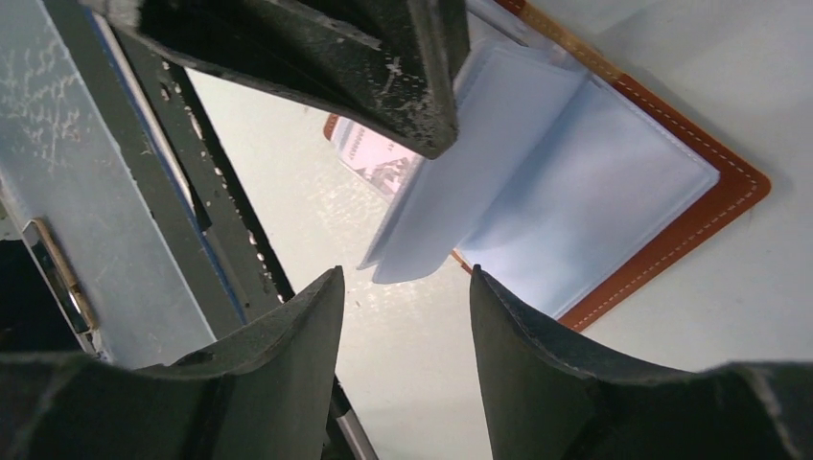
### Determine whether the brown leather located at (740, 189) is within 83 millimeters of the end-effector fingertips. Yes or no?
No.

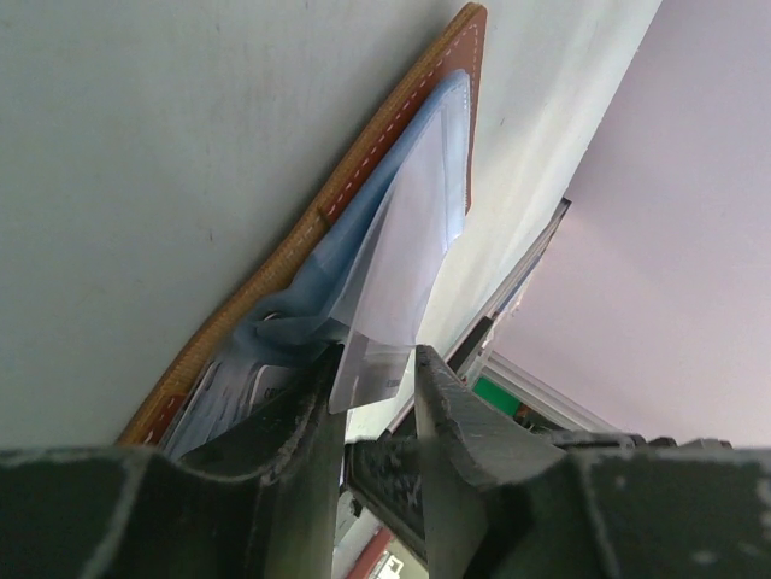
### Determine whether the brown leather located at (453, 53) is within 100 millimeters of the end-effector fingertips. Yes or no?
Yes.

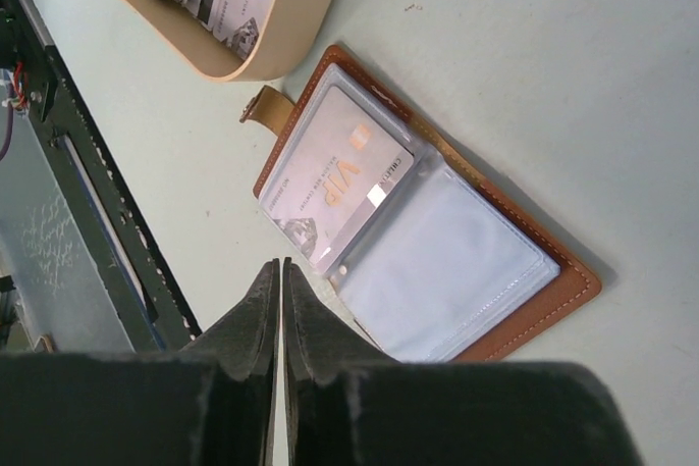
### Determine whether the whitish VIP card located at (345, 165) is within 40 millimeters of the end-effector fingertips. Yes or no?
No.

